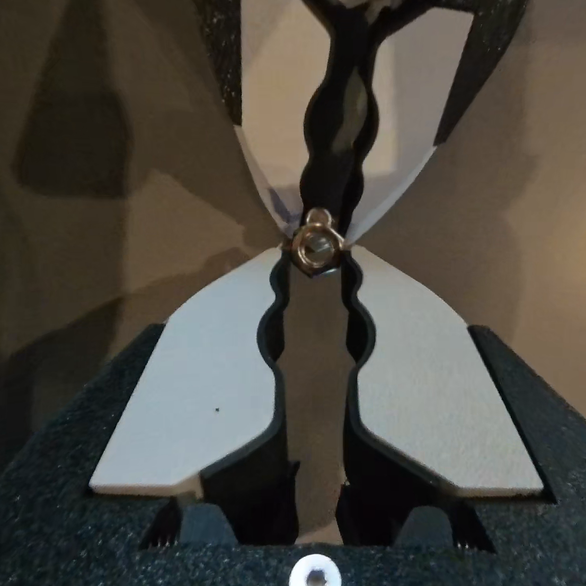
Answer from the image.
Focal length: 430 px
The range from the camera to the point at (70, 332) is 20.0 centimetres.
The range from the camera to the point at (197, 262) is 19.5 centimetres.
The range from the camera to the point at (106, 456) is 6.8 centimetres.
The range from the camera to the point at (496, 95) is 18.4 centimetres.
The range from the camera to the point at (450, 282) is 18.8 centimetres.
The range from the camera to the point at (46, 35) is 19.6 centimetres.
